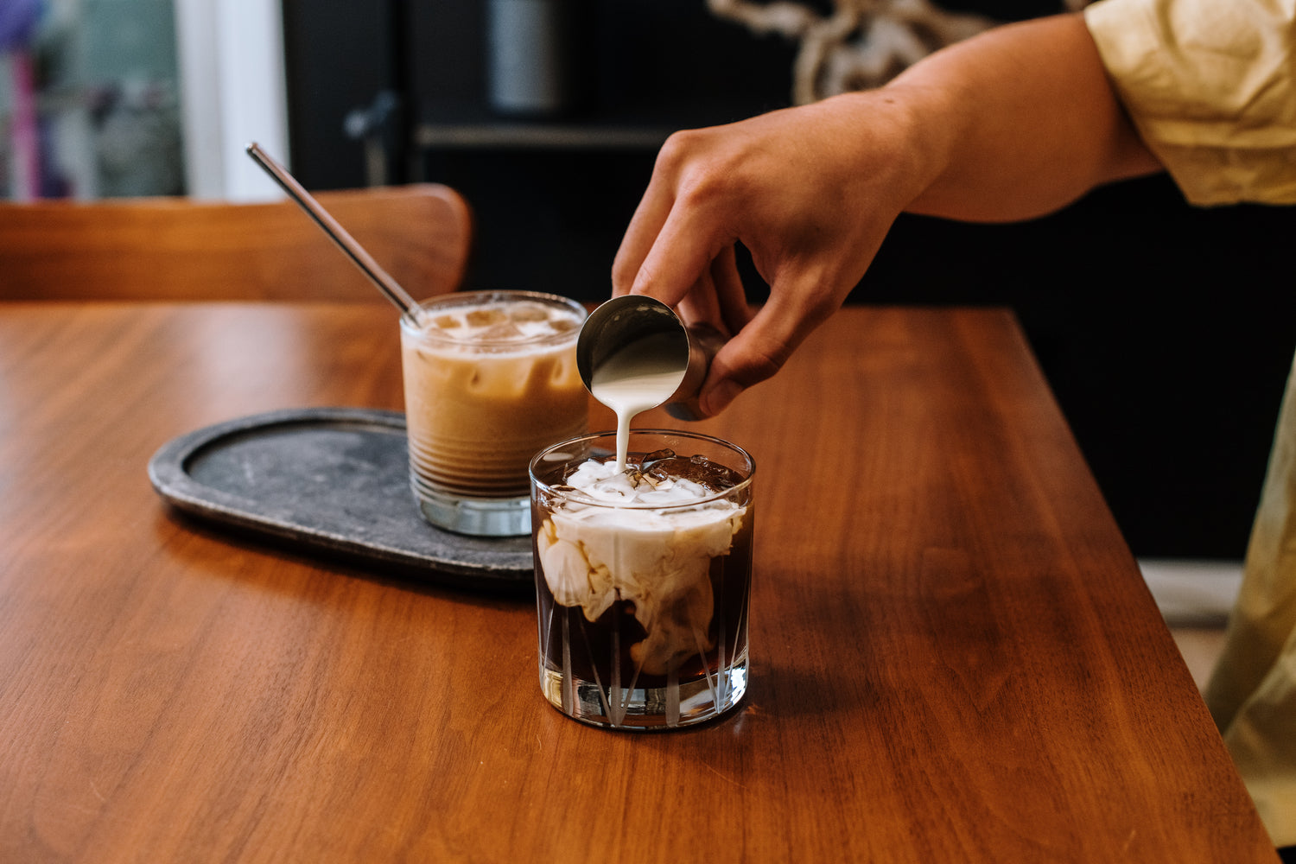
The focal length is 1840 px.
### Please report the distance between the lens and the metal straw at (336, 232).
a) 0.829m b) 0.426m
a) 0.829m

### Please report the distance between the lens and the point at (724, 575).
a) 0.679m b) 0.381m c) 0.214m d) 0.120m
a) 0.679m

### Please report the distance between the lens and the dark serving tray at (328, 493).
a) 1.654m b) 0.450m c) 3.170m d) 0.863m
d) 0.863m

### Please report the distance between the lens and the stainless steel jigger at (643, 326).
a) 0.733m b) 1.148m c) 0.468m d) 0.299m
a) 0.733m

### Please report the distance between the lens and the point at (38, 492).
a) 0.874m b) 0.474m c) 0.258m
a) 0.874m

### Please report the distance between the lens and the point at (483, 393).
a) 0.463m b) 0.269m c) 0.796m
c) 0.796m

